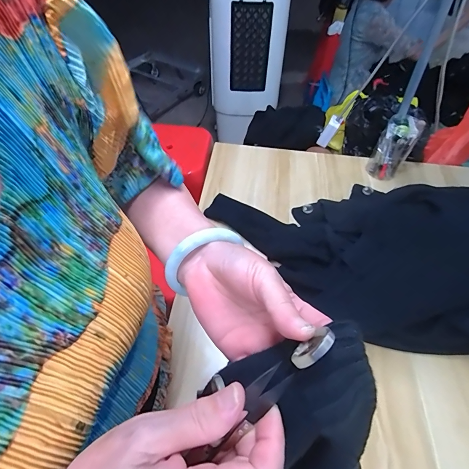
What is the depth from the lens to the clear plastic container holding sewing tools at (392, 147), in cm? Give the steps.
Opposite edges: (412, 116), (374, 178)
True size across the line of sight ≈ 19.7 cm
Apparent size = √((412 − 374)² + (178 − 116)²) = 73 px
Focal length ≈ 310 px
Depth = focal length × true size ÷ apparent size = 310 × 19.7 ÷ 73 = 83.7 cm
